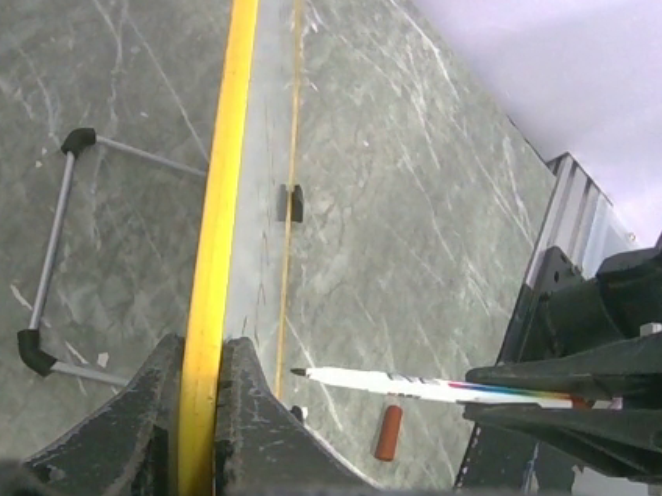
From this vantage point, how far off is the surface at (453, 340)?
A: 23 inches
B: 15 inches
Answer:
A
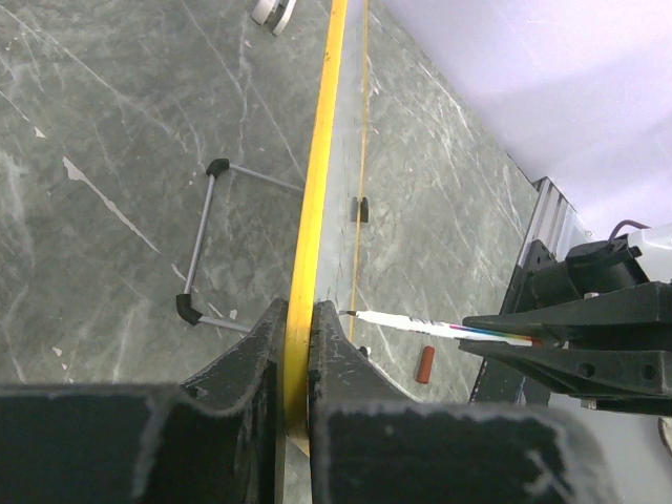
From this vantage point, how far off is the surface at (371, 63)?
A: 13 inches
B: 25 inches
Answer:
B
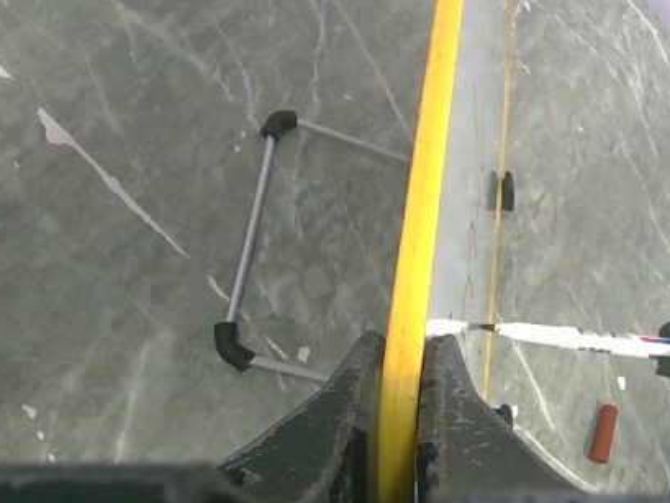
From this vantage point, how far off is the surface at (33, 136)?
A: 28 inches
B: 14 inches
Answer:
B
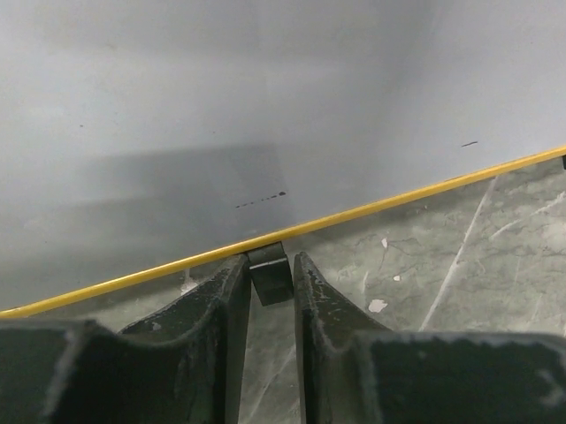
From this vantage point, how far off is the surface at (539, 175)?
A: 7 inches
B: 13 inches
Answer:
A
